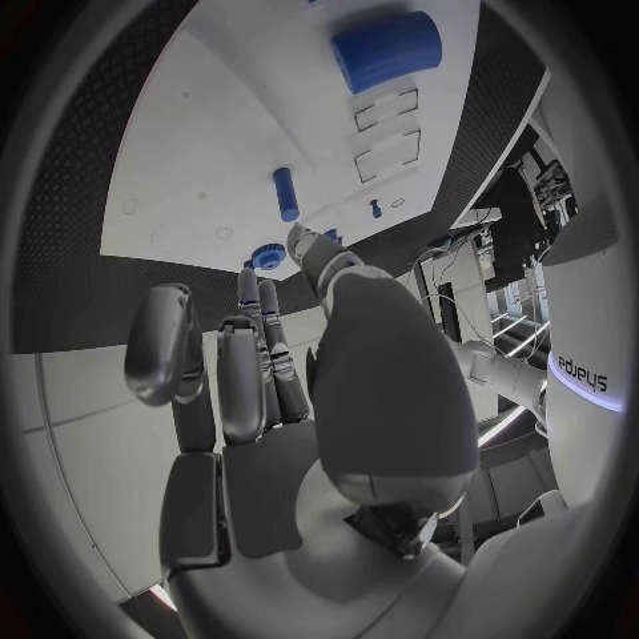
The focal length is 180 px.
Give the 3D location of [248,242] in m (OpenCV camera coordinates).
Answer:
(-0.103, -0.093, 0.254)

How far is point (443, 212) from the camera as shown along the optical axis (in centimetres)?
34.5

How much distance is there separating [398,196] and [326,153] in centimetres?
14.9

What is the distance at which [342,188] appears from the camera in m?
0.20

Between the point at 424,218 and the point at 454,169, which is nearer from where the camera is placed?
the point at 454,169

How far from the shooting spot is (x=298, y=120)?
10.6 cm

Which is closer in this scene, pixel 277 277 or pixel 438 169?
pixel 438 169

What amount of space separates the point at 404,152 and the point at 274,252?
0.731 feet

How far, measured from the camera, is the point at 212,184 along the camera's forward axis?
13.2cm

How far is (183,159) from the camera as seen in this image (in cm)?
9.5

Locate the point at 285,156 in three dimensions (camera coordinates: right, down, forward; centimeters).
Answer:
(-2.7, -11.8, 13.6)

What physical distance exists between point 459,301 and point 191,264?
1.65 m

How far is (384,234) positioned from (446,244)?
0.38 meters

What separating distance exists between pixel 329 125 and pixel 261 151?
2.34 inches

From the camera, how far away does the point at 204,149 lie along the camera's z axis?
0.322 ft

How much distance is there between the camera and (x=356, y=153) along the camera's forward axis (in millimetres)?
141

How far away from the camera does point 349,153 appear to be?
0.491 ft

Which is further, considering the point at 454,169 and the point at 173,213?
the point at 454,169

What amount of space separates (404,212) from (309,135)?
0.797 ft

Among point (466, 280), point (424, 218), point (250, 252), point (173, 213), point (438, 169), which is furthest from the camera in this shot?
point (466, 280)

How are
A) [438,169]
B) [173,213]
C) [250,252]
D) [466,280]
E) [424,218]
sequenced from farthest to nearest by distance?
[466,280], [424,218], [250,252], [438,169], [173,213]

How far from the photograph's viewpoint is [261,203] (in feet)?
0.60

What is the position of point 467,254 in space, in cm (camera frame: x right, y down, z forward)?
(121.3, -40.8, 109.1)
